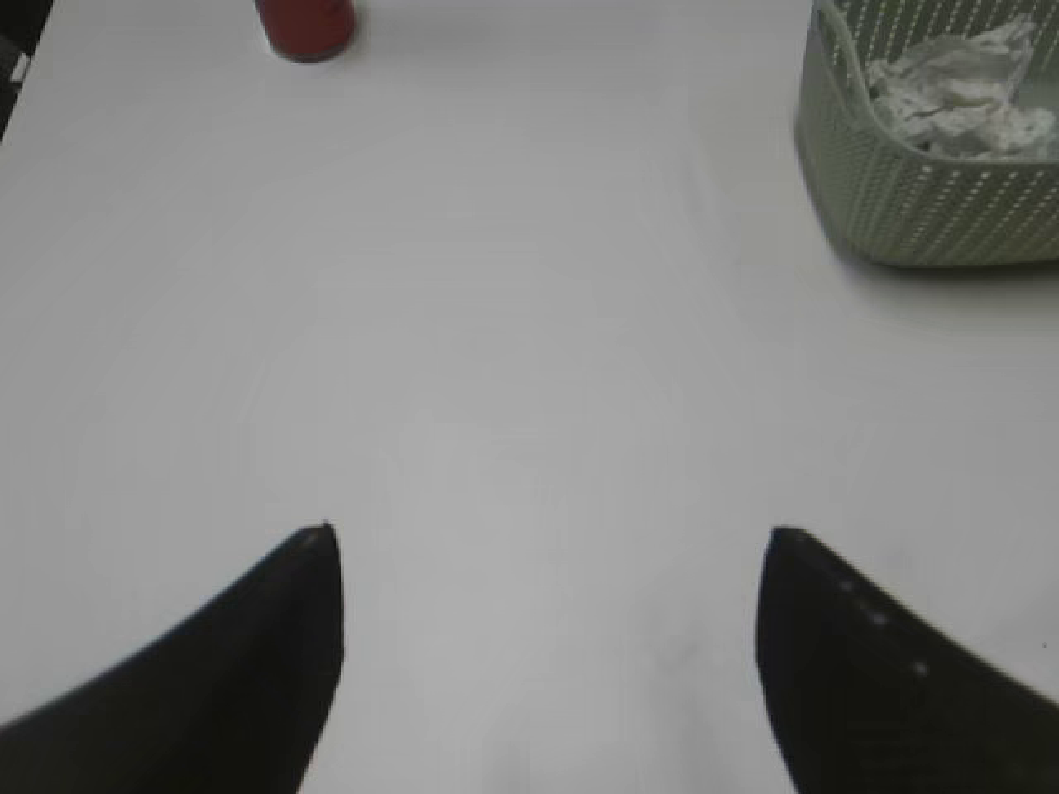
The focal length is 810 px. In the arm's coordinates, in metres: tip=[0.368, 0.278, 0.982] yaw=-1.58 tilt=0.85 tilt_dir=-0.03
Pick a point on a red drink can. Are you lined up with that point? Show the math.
Red drink can: at (306, 28)
Spot straight below the gripper: (523, 712)
Gap right in the picture ≈ -0.124 m
Gap up in the picture ≈ 0.352 m
Picture right, in the arm's axes = (cos(yaw), sin(yaw)) = (cos(-1.58), sin(-1.58)) = (-0.009, -1.000)
Picture up, in the arm's axes = (-sin(yaw), cos(yaw)) = (1.000, -0.009)
Move = gap right × picture right + gap up × picture up = -0.124 × (-0.009, -1.000) + 0.352 × (1.000, -0.009) = (0.353, 0.121) m
New position = tip + move = (0.368, 0.278) + (0.353, 0.121) = (0.721, 0.399) m
Distance to move = √(0.353² + 0.121²) = 0.373 m
Lined up (within 0.02 m)? 0.373 ≥ 0.02, so no
